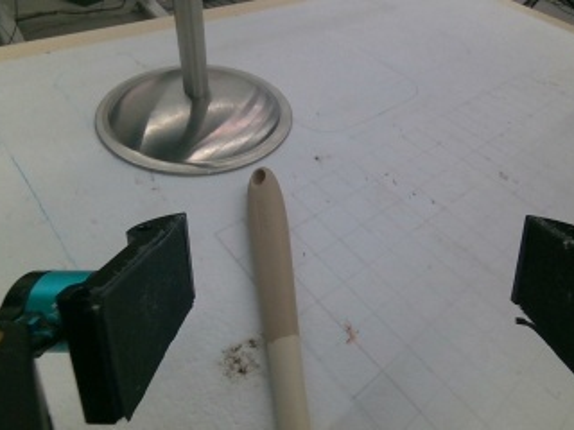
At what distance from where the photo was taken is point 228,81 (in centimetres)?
33.9

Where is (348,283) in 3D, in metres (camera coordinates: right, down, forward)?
(0.035, 0.039, 0.218)

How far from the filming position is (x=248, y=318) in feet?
0.658

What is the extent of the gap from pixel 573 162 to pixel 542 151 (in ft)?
0.086

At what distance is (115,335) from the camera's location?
0.065m

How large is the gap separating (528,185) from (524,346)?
14.2 cm

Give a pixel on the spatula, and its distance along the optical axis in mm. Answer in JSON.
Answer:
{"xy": [277, 296], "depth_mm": 199}

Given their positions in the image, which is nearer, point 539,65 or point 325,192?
point 325,192

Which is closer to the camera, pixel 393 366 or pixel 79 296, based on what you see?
pixel 79 296

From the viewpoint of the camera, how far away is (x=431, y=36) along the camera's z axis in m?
0.462

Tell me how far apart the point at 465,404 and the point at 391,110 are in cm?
24.6

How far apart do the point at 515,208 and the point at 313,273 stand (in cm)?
16.1

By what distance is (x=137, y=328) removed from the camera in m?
0.072

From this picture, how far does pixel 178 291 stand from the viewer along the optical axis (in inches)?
3.61

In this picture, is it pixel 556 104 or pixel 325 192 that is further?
pixel 556 104

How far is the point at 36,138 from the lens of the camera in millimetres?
282

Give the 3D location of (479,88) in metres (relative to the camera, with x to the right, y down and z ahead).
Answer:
(0.198, -0.130, 0.384)

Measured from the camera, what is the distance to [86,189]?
0.253 meters
